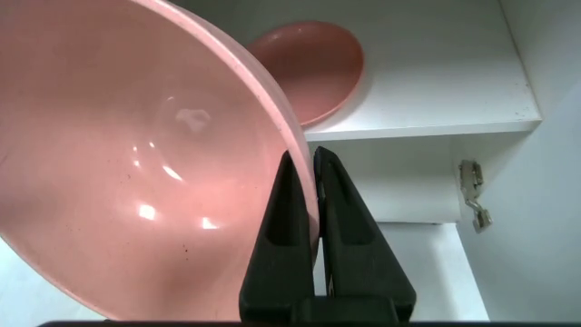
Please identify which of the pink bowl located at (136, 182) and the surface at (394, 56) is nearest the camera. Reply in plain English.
From the camera's viewpoint, the closer of the pink bowl located at (136, 182) and the surface at (394, 56) is the pink bowl located at (136, 182).

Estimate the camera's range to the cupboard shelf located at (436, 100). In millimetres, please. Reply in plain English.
As far as I can tell, the cupboard shelf located at (436, 100) is 300 millimetres from the camera.

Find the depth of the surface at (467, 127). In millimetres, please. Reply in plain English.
The estimated depth of the surface at (467, 127) from the camera is 286 millimetres.

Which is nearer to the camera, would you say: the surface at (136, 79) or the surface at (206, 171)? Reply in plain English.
Of the surface at (136, 79) and the surface at (206, 171), the camera is closer to the surface at (136, 79).

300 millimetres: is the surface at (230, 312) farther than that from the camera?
No

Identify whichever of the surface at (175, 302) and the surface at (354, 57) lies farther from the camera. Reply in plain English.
Depth comparison of the surface at (175, 302) and the surface at (354, 57): the farther is the surface at (354, 57).

